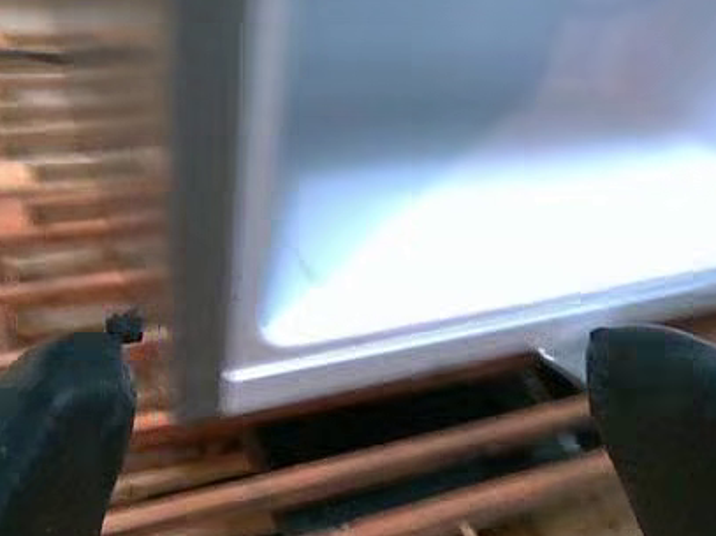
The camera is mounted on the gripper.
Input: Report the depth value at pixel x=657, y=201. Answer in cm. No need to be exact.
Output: 43 centimeters
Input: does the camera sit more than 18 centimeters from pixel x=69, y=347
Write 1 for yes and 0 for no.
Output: 0
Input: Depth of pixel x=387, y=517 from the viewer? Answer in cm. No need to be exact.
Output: 26 centimeters
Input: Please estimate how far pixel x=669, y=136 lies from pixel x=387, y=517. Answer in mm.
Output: 329 millimeters
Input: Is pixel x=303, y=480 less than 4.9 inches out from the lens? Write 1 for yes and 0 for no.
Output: 0
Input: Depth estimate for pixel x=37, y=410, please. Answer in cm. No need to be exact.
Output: 7 centimeters
